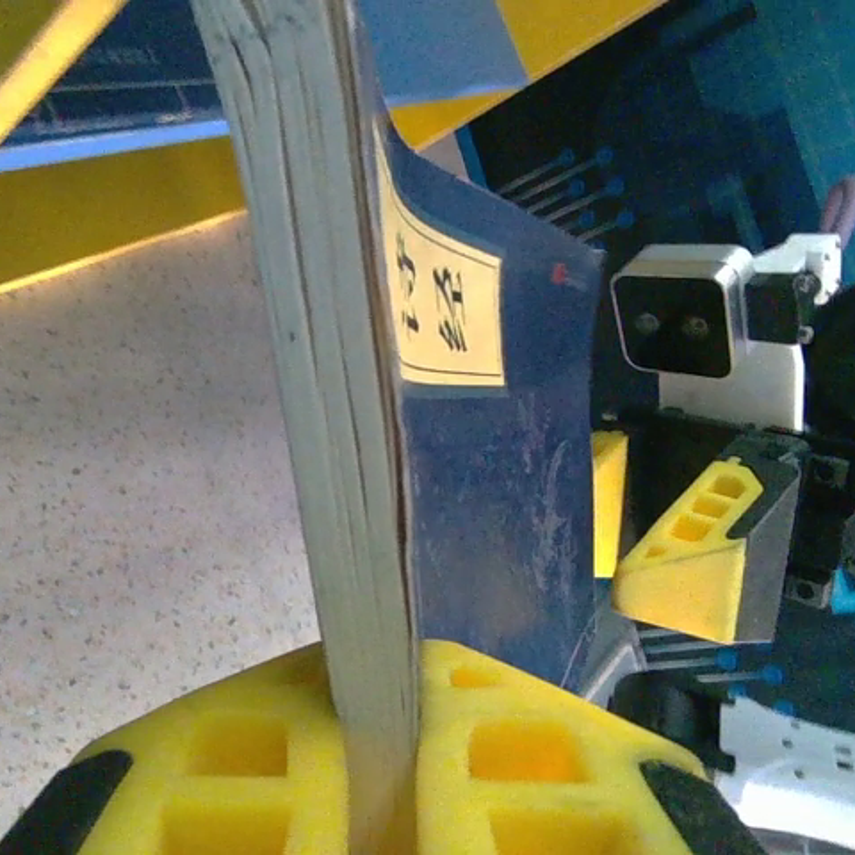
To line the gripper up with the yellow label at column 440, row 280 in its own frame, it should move 0.4 inches to the right and 1.5 inches up.
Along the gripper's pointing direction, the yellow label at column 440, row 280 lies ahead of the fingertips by 2.4 inches.
